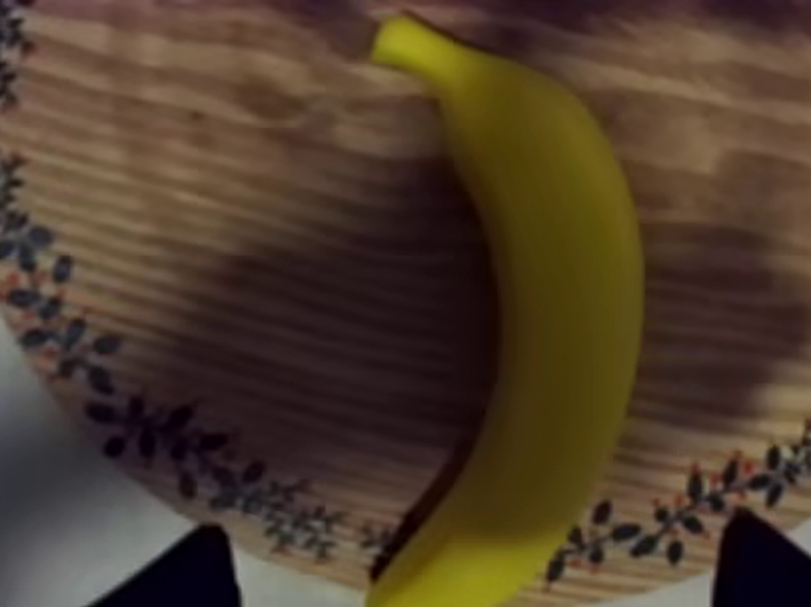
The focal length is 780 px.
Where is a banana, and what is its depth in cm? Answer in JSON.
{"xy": [544, 320], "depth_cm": 15.8}
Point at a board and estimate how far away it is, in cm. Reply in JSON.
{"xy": [214, 260], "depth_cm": 17.7}
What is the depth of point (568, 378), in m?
0.160
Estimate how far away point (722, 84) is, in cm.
17.7
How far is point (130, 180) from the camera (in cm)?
16.6
